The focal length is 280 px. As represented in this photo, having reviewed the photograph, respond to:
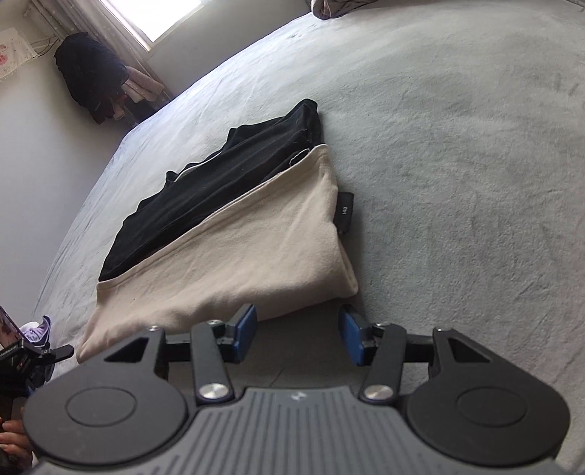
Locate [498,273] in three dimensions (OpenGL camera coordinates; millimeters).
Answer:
(111, -19, -121)

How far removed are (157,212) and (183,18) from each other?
2466 mm

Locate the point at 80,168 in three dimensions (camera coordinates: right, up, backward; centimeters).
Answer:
(-170.1, 56.4, -172.5)

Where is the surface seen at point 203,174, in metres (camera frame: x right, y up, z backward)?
(-0.121, 0.086, -0.363)

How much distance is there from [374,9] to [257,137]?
61.0cm

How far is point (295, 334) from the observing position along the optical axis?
0.165 m

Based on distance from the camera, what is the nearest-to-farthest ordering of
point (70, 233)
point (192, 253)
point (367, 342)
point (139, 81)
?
point (367, 342)
point (192, 253)
point (70, 233)
point (139, 81)

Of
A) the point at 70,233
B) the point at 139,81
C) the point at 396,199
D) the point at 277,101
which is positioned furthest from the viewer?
the point at 139,81

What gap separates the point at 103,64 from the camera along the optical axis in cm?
160.8

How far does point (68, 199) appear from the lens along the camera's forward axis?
1.581 m

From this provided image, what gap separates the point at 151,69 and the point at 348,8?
2.197m

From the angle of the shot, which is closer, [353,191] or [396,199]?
[396,199]

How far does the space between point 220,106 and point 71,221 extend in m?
1.742

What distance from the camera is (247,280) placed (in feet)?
0.547

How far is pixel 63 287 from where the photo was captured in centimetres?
60.7

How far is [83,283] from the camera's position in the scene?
0.489 metres

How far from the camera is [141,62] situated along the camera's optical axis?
1940 mm

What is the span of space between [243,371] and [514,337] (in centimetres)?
16.3

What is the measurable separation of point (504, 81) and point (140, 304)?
1.465 ft

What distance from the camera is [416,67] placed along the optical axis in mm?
275

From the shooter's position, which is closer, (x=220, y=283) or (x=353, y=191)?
(x=220, y=283)

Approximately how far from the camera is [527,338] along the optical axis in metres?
0.094
